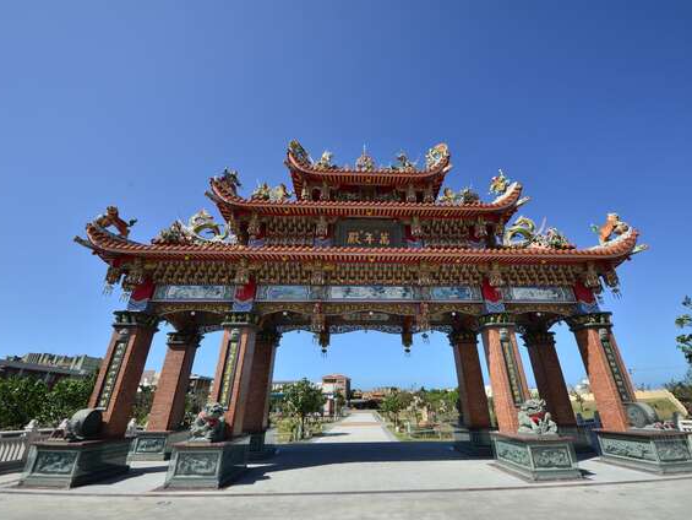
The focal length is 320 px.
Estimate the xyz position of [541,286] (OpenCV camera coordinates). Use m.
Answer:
(7.71, 1.03, 12.27)

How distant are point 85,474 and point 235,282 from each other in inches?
261

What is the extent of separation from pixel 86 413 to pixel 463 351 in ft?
46.6

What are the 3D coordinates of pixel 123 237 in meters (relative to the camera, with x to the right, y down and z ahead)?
(-8.04, -0.83, 12.12)

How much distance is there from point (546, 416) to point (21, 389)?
3923 centimetres

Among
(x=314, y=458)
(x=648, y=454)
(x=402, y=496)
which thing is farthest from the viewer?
(x=314, y=458)

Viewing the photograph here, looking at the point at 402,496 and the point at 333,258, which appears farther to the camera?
the point at 333,258

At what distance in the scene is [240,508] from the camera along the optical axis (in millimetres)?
6936

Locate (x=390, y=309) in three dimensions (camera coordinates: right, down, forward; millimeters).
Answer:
(1707, 1873, 12149)

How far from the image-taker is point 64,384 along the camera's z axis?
32.5 m

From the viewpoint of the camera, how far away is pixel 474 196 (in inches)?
559

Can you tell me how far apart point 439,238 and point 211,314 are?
35.5 feet

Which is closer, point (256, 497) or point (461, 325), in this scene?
point (256, 497)

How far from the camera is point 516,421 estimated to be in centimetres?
1013

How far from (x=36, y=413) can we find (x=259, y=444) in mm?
27868

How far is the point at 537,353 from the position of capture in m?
14.5

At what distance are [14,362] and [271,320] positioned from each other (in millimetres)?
48920

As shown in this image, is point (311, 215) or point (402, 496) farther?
point (311, 215)

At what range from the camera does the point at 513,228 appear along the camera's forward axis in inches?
526

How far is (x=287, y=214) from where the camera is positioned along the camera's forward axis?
1387cm

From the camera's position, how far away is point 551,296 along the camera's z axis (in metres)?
12.1

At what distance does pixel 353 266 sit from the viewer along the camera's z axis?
40.4ft

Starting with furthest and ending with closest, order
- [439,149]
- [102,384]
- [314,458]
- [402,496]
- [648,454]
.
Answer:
[439,149] → [314,458] → [102,384] → [648,454] → [402,496]
